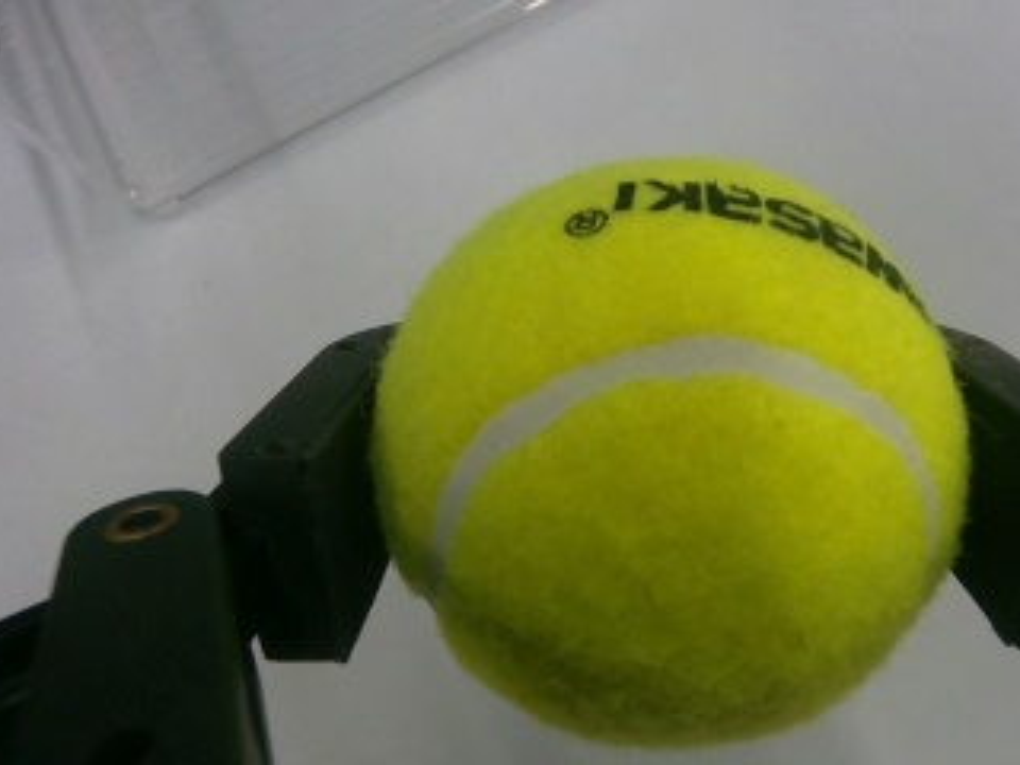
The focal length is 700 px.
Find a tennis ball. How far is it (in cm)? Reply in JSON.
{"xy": [670, 454], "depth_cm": 6.0}
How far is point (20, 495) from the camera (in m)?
0.193
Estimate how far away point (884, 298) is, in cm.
6.9
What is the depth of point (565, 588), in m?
0.063
